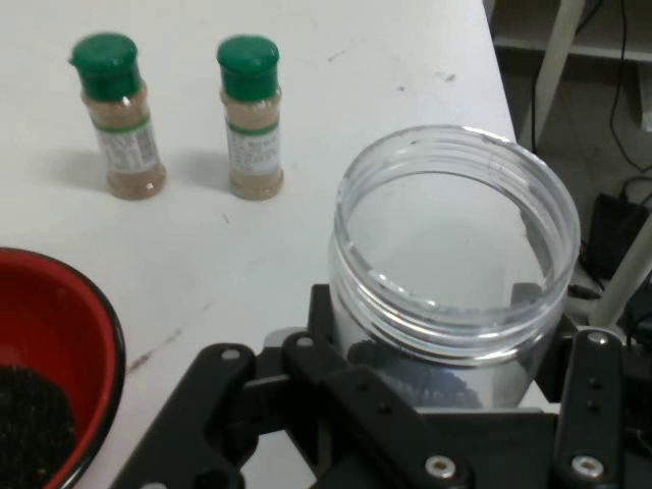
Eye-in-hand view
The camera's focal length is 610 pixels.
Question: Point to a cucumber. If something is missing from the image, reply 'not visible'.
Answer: not visible

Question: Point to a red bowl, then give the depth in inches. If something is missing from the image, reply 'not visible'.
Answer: (55,317), 12.0 inches

